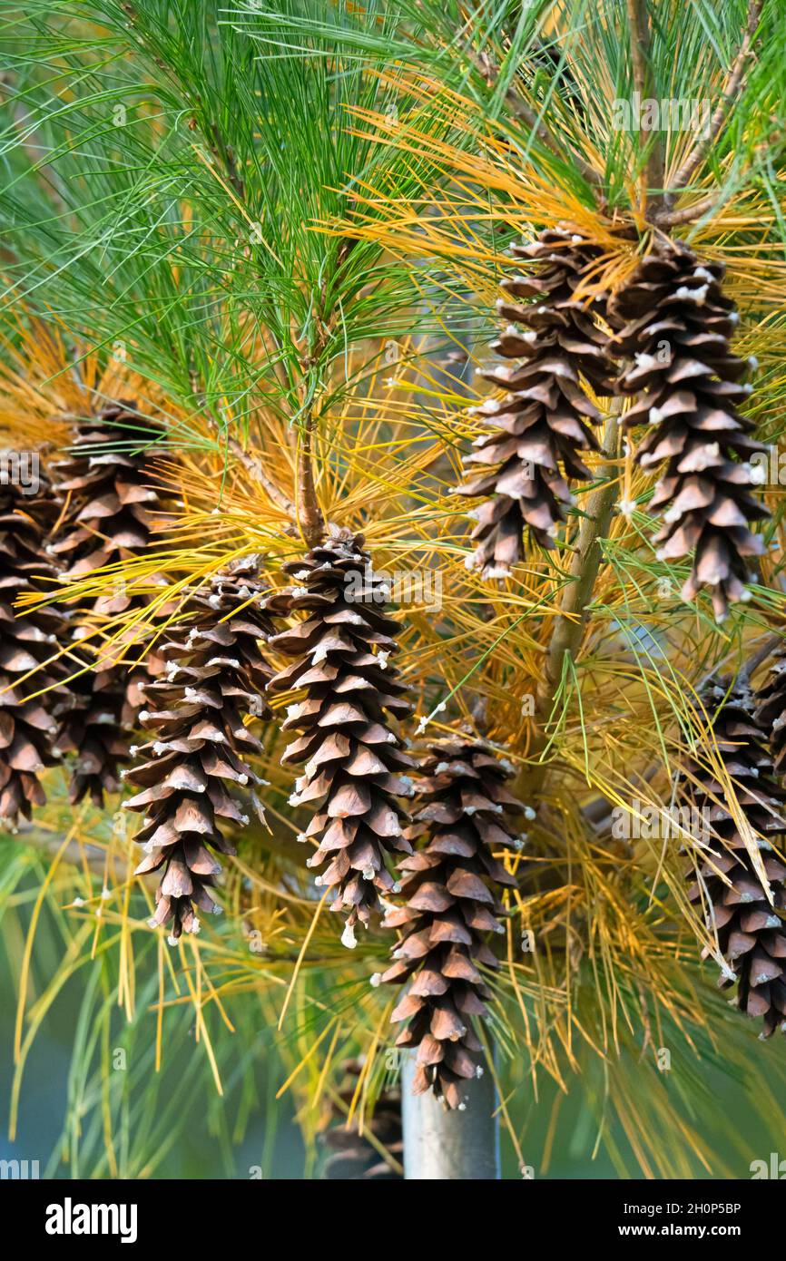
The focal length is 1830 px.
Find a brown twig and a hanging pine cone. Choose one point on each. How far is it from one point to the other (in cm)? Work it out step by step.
Brown twig: at (574, 599), depth ≈ 66.4 cm
Hanging pine cone: at (346, 718), depth ≈ 61.2 cm
Gap across the image ≈ 9.1 cm
Depth gap = 66.4 - 61.2 = 5.2 cm
Distance = √(gap across the image² + depth gap²) = √(9.1² + 5.2²) = 10.5 cm
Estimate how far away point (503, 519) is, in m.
0.554
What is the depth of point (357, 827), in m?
0.610
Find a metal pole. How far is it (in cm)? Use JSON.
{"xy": [450, 1132], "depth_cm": 80.1}
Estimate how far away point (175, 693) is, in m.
0.638
